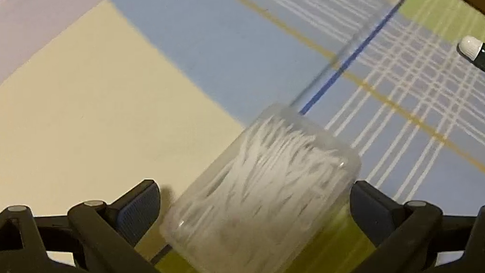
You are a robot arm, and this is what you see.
Question: The cotton swab box width?
(1) 5.5 centimeters (2) 3.1 centimeters
Answer: 1

Question: Depth estimate for the cotton swab box, please.
(1) 15.0 centimeters (2) 8.5 centimeters (3) 26.5 centimeters
Answer: 1

